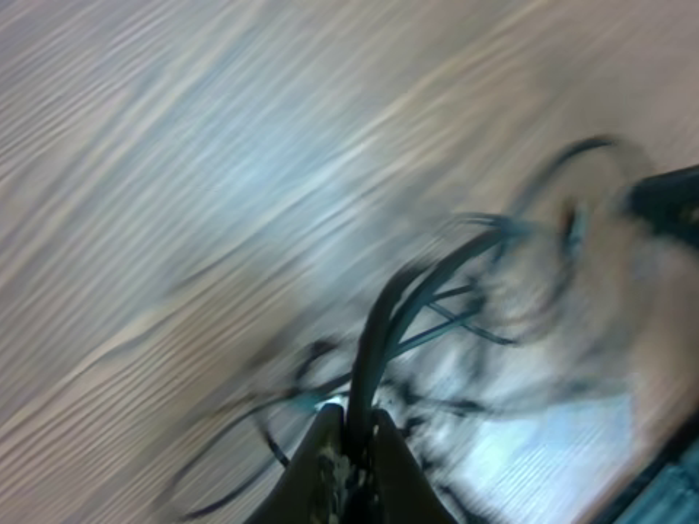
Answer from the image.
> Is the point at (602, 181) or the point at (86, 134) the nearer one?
the point at (86, 134)
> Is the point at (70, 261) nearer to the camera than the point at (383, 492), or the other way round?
the point at (383, 492)
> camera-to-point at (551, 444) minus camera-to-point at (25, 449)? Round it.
approximately 0.07 metres
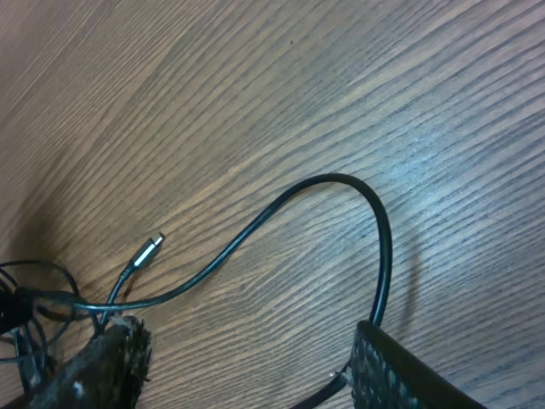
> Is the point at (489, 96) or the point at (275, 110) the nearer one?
the point at (489, 96)
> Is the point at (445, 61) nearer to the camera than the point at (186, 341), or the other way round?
the point at (445, 61)
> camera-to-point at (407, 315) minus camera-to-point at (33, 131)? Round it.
approximately -0.16 metres
